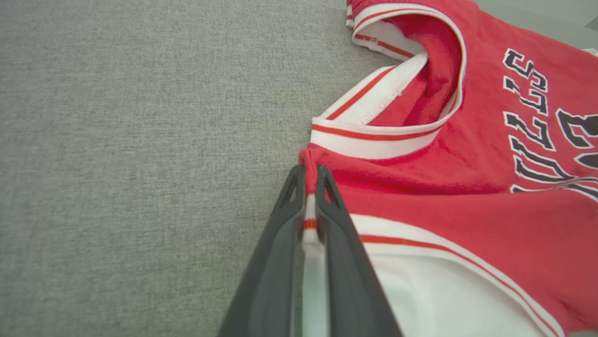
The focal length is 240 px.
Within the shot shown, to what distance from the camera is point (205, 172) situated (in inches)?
4.74

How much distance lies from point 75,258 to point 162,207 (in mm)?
39

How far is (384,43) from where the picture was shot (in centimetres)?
17.5

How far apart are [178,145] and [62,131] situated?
0.058 meters

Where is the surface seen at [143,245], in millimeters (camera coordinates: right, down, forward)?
(-68, 34, 104)

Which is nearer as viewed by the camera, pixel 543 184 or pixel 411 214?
pixel 411 214

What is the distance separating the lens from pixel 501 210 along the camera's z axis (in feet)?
0.433

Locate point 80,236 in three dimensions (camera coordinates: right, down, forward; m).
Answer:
(-0.095, 0.030, 0.101)

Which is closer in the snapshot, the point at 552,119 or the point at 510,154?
the point at 510,154

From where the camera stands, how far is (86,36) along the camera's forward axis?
0.141 meters

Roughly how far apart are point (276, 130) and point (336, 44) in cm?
9.4

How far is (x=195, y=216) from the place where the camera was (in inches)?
4.42

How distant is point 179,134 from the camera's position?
0.125m

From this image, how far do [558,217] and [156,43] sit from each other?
27.2cm

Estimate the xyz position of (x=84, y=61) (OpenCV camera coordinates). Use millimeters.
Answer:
(-127, -63, 134)

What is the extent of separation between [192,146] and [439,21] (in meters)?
0.167

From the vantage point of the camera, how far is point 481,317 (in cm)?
10.9

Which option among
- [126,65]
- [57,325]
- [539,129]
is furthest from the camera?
[539,129]

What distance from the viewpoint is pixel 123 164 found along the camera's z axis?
115mm

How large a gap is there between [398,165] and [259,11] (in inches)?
6.16

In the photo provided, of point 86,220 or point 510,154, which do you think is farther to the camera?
point 510,154

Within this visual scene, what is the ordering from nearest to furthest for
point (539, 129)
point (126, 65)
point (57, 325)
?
point (57, 325) → point (126, 65) → point (539, 129)

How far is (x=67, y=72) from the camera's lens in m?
0.129
